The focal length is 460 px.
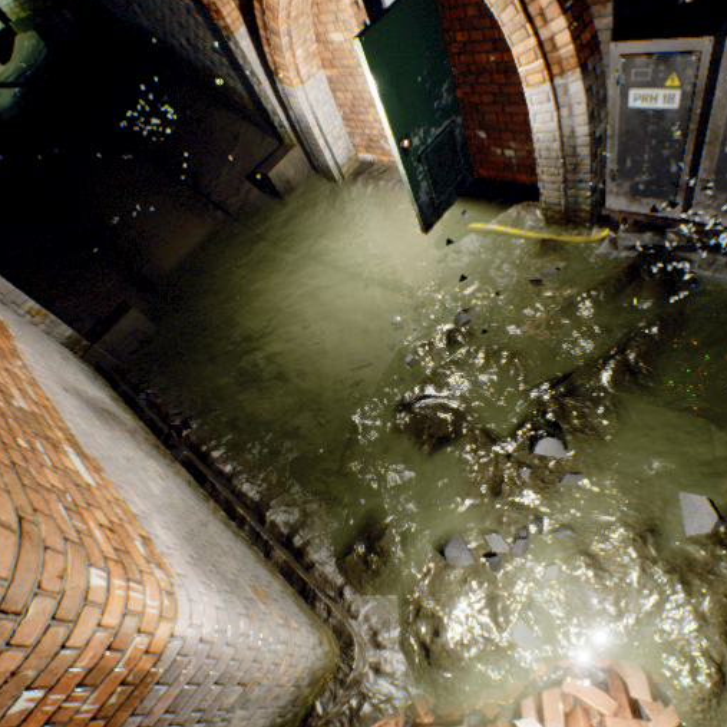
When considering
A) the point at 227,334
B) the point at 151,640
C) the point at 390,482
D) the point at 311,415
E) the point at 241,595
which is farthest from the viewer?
the point at 227,334

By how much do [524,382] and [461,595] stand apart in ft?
6.09

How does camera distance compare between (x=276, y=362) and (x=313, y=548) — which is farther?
(x=276, y=362)

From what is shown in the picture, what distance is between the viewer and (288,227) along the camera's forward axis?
741 cm

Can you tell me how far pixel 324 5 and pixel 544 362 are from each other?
15.0 ft

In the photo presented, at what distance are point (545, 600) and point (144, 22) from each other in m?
9.81

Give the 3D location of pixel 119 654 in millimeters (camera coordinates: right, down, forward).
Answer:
(-849, 1015, 1553)

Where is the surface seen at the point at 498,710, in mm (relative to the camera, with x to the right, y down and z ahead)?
(850, 2196, 2794)

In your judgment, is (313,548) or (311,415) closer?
(313,548)

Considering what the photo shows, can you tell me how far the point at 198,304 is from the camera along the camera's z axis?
7230mm

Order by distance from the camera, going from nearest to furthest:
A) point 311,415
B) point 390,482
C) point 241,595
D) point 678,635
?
point 241,595, point 678,635, point 390,482, point 311,415

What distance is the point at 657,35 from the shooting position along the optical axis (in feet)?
9.60

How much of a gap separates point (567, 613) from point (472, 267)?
3647 mm

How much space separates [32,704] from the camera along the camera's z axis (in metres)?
1.36

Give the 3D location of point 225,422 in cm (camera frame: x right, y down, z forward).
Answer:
(-159, 69, 527)

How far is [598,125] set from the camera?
3960mm

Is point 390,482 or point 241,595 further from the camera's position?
point 390,482

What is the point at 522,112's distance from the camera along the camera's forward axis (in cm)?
467

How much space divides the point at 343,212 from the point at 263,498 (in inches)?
173

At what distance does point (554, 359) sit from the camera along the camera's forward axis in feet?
13.7

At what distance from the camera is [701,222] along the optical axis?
389cm

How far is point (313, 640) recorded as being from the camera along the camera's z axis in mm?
2729

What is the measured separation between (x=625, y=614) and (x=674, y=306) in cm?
250
